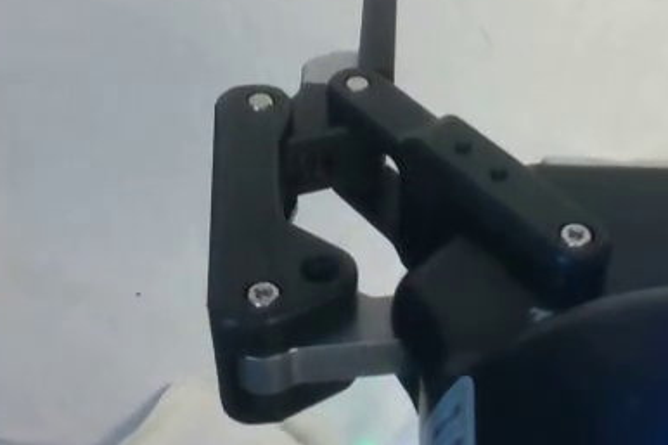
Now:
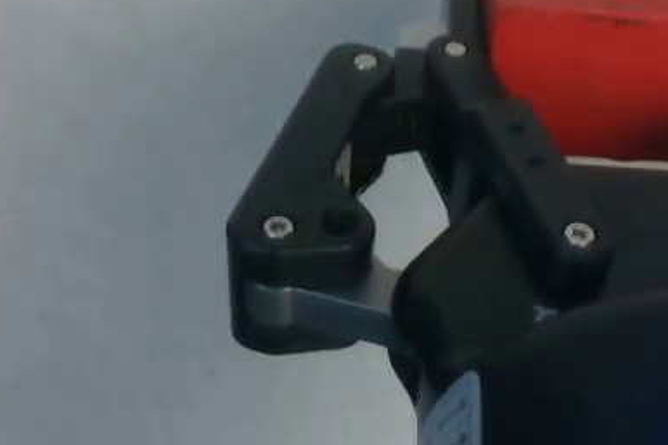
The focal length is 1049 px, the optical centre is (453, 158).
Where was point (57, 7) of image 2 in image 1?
out of view
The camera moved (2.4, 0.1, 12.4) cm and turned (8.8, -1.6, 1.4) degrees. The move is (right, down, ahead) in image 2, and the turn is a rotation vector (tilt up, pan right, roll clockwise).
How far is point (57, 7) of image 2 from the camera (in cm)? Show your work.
In image 1: out of view, so can't triangulate
Depth ≈ 35.5 cm
